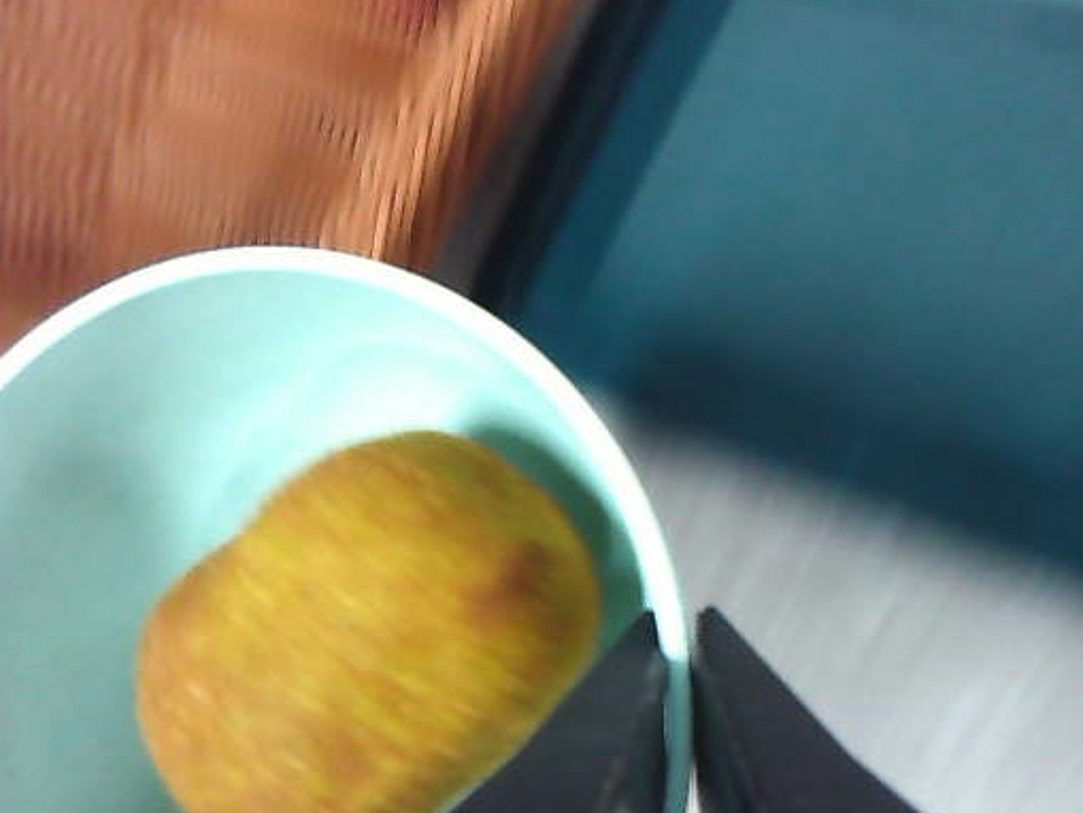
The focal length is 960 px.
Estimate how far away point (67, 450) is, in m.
0.143
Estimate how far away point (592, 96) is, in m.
0.296
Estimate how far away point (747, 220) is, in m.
0.272
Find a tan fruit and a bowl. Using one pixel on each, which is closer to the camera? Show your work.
Tan fruit: at (384, 637), depth: about 12.6 cm
Bowl: at (145, 416), depth: about 14.9 cm
Compare the depths: 12.6 < 14.9
Closer to the camera: tan fruit
